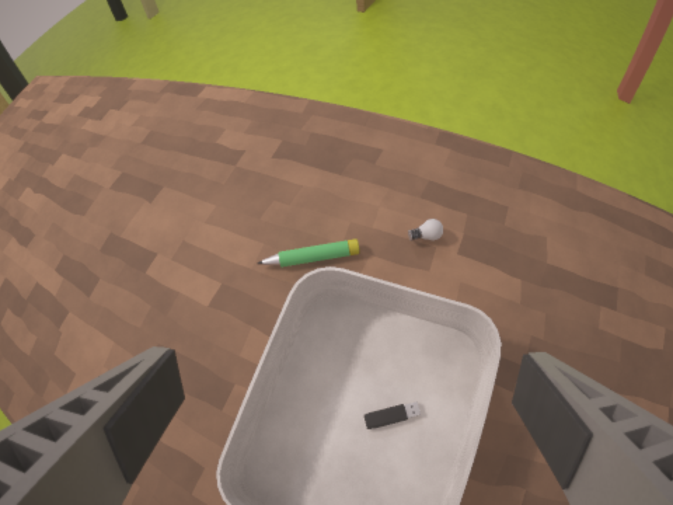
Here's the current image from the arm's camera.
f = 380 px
| the plug at 391,415 L-R distance from jaws | right: 34 mm |
| approach-axis distance from the fingertips to the marker at 313,253 | 285 mm |
| closer to fingertips, the bulb at 426,230 vs the bin at 349,375 | the bin |
| left-right and up-down from the gripper's centerline to the surface at 299,191 | left: 60 mm, up: 16 mm |
| the surface at 389,383 horizontal offset from tool tip | right: 33 mm |
| lateral move to align with the marker at 313,253 | left: 38 mm |
